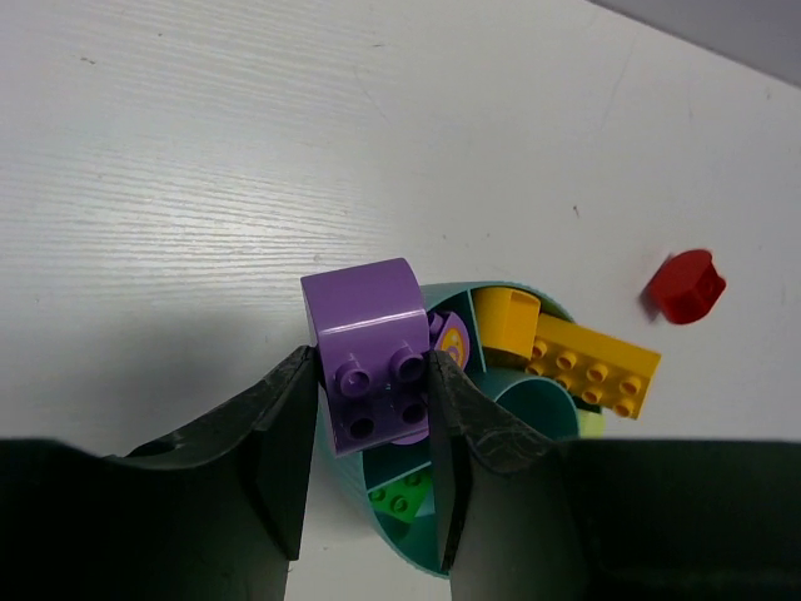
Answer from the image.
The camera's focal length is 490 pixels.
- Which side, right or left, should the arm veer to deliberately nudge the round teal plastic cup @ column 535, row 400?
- right
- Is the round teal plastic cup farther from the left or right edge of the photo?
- left
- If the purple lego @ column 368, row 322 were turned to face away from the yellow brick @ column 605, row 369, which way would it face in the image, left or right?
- left
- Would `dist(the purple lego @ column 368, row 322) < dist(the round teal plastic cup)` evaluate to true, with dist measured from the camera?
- yes
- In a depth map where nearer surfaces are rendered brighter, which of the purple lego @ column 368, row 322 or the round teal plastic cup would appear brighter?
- the purple lego
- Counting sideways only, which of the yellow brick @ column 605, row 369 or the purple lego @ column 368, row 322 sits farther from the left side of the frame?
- the yellow brick
